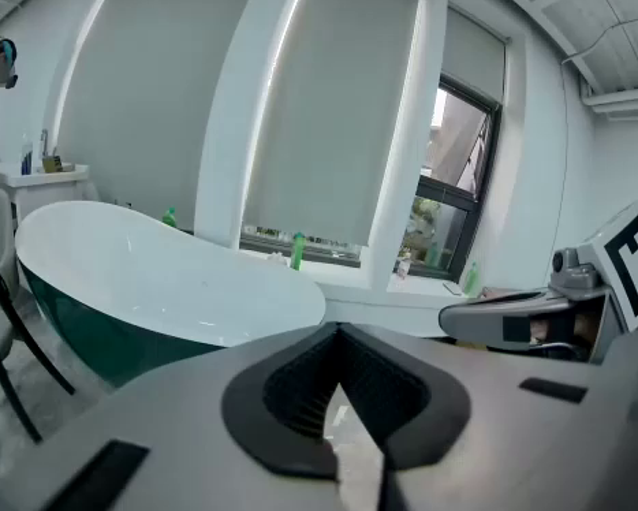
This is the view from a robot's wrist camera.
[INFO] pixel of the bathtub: (156, 272)
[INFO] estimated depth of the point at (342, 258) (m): 1.356
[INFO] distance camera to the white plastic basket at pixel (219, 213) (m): Not visible
